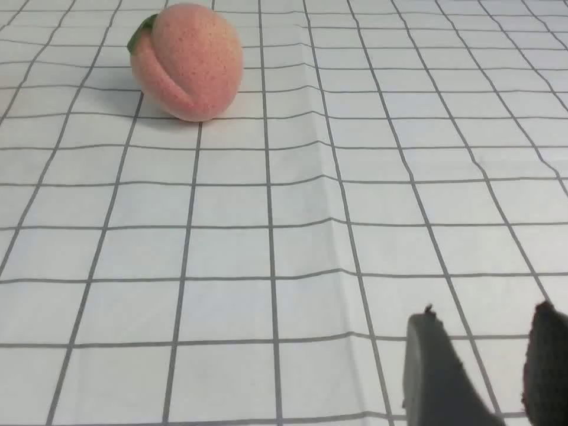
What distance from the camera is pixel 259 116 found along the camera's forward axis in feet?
1.397

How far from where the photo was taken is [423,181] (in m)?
0.370

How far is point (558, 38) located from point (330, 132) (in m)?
0.300

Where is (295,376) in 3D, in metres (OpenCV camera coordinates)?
(0.005, 0.078, 0.255)

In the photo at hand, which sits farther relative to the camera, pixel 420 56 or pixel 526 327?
pixel 420 56

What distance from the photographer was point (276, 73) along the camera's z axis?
0.479 metres

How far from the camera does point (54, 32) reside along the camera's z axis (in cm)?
53.1

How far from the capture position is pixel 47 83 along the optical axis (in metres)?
0.455

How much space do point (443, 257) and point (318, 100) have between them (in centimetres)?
18.8

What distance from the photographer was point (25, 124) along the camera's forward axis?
0.407 meters

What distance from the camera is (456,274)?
30.7cm

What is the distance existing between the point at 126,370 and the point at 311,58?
1.130 ft

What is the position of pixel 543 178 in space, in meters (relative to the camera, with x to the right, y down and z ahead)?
(0.179, -0.024, 0.377)

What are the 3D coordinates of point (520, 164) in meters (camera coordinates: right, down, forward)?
(0.169, -0.035, 0.388)

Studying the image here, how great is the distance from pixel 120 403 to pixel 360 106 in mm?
298

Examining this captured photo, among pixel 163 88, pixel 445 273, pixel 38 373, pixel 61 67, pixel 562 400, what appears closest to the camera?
pixel 562 400

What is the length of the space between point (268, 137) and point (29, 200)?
0.560ft

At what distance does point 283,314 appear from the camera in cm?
28.2

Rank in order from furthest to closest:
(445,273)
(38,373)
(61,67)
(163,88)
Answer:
1. (61,67)
2. (163,88)
3. (445,273)
4. (38,373)

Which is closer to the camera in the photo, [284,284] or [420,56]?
[284,284]

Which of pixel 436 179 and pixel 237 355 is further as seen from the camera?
pixel 436 179

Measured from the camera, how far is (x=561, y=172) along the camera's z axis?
0.382 meters

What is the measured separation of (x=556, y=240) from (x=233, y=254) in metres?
0.197
